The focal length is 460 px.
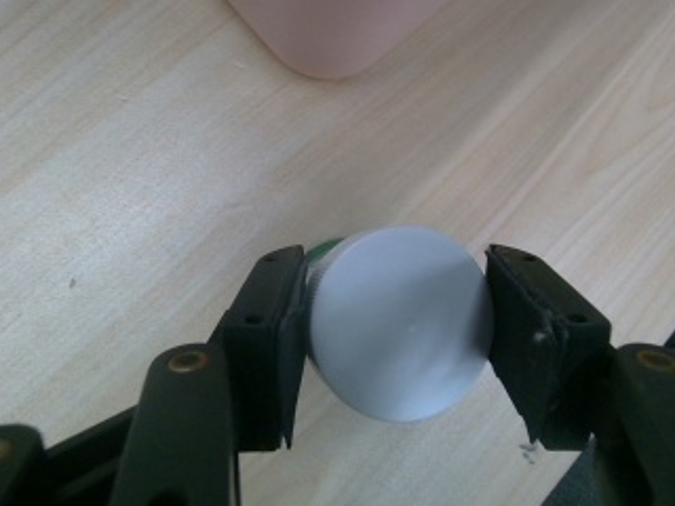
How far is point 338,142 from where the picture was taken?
14.5cm

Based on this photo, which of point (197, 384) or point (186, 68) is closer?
point (197, 384)

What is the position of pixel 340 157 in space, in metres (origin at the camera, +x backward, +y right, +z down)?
(-0.145, 0.001, -0.030)

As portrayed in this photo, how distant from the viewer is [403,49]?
15.1 centimetres

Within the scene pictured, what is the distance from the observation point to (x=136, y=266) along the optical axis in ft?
0.429

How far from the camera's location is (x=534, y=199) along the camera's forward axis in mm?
161

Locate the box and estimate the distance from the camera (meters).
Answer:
[328, 32], 0.140 meters

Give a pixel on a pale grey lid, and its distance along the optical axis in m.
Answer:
(401,321), 0.080 m

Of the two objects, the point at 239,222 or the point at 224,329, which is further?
the point at 239,222

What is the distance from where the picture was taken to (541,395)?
7.1 centimetres

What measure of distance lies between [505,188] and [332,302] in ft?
0.342

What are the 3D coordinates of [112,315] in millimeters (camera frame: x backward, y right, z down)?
(-129, -62, 17)

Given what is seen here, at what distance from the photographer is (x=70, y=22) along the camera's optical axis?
0.427 feet

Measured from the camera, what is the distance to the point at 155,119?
0.134m

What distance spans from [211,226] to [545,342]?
9.8cm

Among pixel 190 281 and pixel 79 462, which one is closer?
pixel 79 462

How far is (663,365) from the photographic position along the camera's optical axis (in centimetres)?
6.2

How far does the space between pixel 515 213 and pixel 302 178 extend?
0.250ft

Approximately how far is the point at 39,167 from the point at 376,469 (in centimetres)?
13.3
